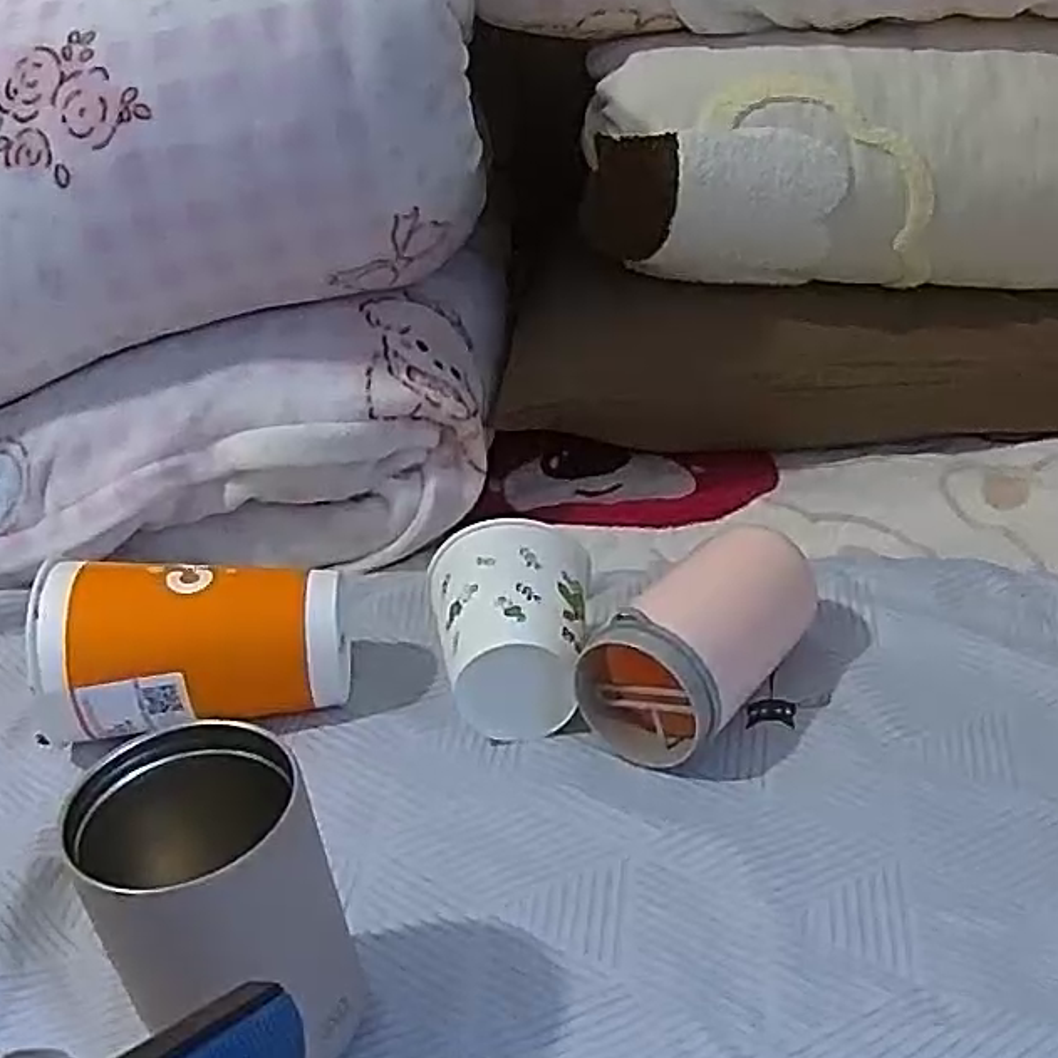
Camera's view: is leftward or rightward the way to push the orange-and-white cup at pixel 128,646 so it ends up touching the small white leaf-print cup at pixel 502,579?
rightward
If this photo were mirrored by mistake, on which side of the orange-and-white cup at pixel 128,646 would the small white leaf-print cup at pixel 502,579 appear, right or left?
left
